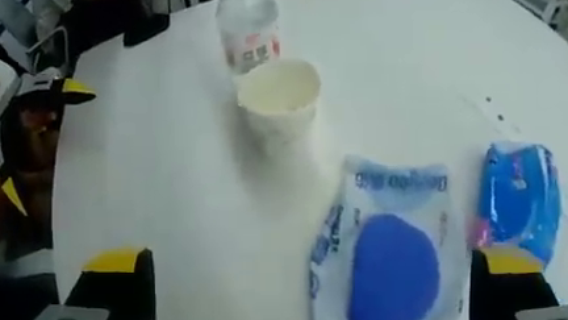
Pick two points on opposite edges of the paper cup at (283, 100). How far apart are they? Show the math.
Actual size ≈ 7.0 cm
Endpoints: (246, 119), (320, 82)
Apparent size = √((320 − 246)² + (119 − 82)²) = 83 px
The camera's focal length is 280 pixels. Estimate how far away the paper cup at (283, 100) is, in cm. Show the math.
Depth = focal length × actual size / apparent size = 280 × 7.0 / 83 = 23.6 cm
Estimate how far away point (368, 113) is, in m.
0.325
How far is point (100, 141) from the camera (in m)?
0.286
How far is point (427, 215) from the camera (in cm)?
22.7
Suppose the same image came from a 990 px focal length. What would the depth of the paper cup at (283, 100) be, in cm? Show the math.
Depth = focal length × actual size / apparent size = 990 × 7.0 / 83 = 83.5 cm
